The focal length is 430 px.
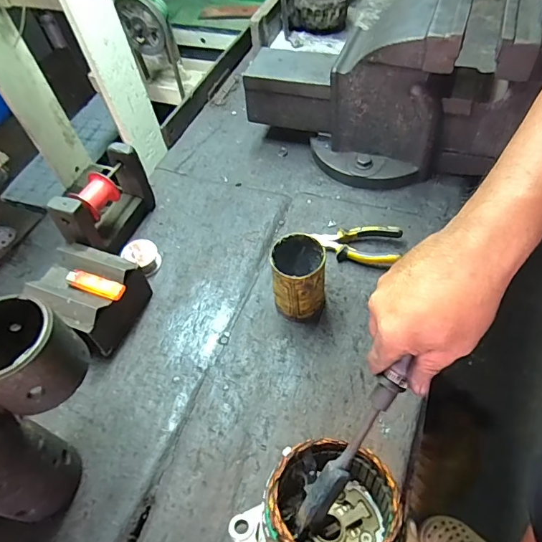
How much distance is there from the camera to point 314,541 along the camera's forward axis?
1.396 feet

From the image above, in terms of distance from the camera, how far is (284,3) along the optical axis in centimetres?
102.0

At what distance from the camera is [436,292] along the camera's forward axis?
1.001 feet

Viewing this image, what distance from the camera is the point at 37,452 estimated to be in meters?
0.457

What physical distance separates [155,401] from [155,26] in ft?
2.872

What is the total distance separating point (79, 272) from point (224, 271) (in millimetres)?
210

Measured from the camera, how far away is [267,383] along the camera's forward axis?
58.4 cm

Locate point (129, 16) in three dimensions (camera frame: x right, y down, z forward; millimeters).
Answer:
(-325, -588, 1023)

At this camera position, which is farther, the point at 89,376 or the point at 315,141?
the point at 315,141

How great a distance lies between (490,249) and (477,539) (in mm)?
1124

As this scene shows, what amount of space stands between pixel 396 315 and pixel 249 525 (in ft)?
1.003

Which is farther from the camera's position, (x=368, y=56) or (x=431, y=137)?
(x=431, y=137)

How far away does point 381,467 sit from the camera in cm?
42.2

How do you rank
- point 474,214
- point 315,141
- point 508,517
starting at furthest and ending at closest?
point 508,517 > point 315,141 > point 474,214

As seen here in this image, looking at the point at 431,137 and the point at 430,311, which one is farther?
the point at 431,137

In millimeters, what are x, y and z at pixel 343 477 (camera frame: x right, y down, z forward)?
(69, 195, 399)

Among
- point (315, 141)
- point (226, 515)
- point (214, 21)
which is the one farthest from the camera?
point (214, 21)

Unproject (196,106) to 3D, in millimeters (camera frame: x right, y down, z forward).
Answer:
(-162, -359, 952)

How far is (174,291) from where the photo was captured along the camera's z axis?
687 millimetres

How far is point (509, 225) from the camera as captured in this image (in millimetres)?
284

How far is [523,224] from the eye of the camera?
11.07 inches

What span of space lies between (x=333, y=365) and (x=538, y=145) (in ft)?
1.277

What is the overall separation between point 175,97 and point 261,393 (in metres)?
0.947
